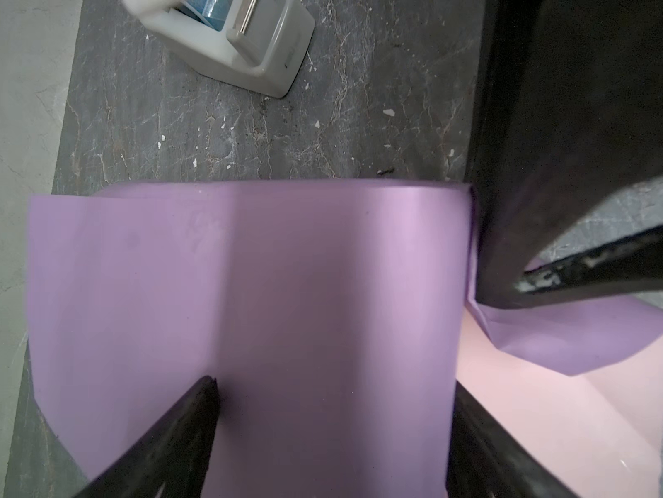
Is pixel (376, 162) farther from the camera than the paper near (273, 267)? Yes
